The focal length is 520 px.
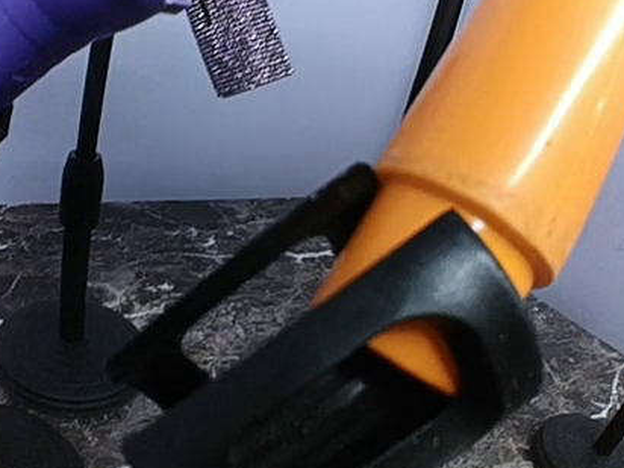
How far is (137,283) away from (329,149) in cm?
42.7

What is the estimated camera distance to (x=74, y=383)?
0.288 meters

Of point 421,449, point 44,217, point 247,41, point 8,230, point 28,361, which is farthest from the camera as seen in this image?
point 44,217

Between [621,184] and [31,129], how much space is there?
2.394 ft

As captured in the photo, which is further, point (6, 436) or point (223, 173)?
point (223, 173)

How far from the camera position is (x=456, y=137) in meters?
0.069

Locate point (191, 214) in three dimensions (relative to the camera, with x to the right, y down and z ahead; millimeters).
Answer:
(-139, -22, 588)

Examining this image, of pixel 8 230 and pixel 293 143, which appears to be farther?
pixel 293 143

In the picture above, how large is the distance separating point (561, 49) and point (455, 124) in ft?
0.070

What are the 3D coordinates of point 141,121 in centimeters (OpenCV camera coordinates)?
(-19.7, -12.8, 56.9)

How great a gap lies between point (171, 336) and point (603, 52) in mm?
78

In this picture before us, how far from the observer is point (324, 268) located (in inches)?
22.24

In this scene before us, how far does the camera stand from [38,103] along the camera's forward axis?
481mm

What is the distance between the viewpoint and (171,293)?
44.0cm

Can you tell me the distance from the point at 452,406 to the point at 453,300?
0.051 feet

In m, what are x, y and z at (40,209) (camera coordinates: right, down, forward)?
(-0.283, -0.021, 0.491)

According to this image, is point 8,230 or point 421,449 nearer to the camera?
point 421,449

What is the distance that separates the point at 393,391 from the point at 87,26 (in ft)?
0.331

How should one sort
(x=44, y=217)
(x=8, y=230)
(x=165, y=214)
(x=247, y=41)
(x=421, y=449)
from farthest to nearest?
(x=165, y=214) > (x=44, y=217) > (x=8, y=230) > (x=247, y=41) > (x=421, y=449)

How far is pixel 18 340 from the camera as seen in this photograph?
11.81 inches

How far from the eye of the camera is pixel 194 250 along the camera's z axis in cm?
51.9

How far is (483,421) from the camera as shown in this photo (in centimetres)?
6.2

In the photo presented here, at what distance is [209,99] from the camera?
2.011 ft
